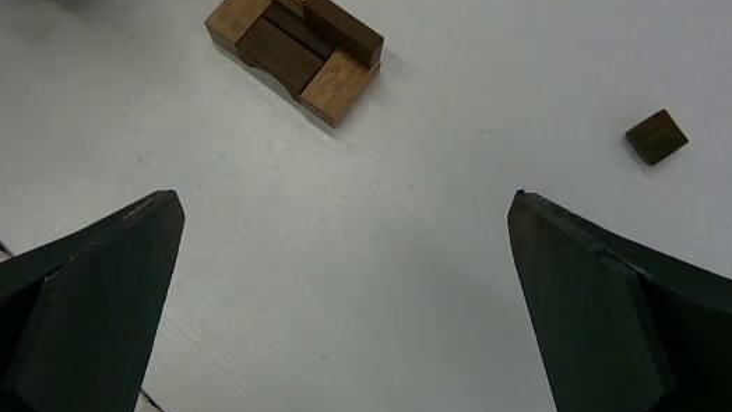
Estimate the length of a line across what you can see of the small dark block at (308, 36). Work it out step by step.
Physical size ≈ 5.8 cm
Endpoints: (268, 7), (332, 53)
Size in the image = √((332 - 268)² + (53 - 7)²) = 79 px
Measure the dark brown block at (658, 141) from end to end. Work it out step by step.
Physical size ≈ 2.9 cm
Endpoints: (644, 121), (668, 155)
Size in the image = √((668 - 644)² + (155 - 121)²) = 42 px
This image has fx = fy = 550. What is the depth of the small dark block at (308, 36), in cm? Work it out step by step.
Distance from the camera = focal length × physical size / size in the image = 550 × 5.8 / 79 = 40.4 cm
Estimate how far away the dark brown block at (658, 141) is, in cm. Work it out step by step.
Distance from the camera = focal length × physical size / size in the image = 550 × 2.9 / 42 = 38.0 cm
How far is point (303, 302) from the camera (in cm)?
37.4
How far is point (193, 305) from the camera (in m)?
0.372
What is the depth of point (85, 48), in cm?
42.4
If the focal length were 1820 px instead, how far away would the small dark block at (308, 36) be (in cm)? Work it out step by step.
Distance from the camera = focal length × physical size / size in the image = 1820 × 5.8 / 79 = 133.6 cm
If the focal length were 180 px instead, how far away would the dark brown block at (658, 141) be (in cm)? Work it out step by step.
Distance from the camera = focal length × physical size / size in the image = 180 × 2.9 / 42 = 12.4 cm
